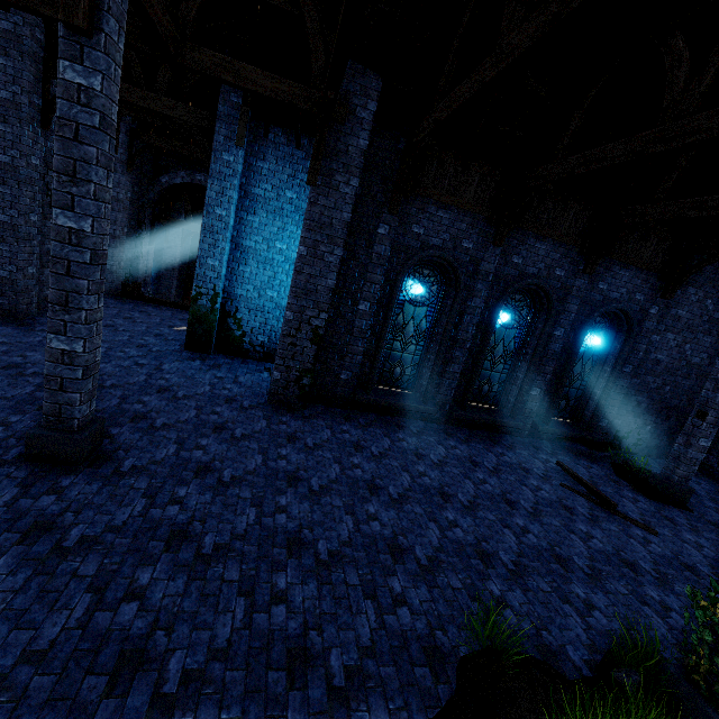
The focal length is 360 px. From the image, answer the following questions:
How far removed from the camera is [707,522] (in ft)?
29.3

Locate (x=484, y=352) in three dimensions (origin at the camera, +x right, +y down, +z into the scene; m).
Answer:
(3.55, -0.21, 10.19)

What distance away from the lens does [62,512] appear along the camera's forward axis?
4.50 meters

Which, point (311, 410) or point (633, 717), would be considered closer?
point (633, 717)

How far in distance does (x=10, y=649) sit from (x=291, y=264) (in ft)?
33.7

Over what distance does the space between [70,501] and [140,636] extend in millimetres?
2275

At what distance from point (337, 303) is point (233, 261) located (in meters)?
4.28

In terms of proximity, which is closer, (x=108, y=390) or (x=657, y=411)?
(x=108, y=390)

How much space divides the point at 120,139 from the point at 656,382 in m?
21.8

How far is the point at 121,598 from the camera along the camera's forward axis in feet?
12.1

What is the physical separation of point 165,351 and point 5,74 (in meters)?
7.62

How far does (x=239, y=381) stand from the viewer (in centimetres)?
1023

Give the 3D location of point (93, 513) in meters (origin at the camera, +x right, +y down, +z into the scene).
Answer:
(-3.40, 1.98, 4.60)

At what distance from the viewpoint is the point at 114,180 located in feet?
47.9

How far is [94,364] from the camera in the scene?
5.32 m

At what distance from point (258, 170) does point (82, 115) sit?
702 cm

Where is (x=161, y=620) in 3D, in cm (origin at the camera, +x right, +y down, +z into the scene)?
(-198, 260, 358)

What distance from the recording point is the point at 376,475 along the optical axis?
7.18 meters

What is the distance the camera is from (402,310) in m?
10.1

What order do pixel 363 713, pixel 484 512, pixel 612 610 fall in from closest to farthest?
pixel 363 713
pixel 612 610
pixel 484 512

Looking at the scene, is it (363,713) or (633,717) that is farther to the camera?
(633,717)

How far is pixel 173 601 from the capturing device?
379 centimetres

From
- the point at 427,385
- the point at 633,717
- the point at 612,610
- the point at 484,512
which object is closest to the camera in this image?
the point at 633,717
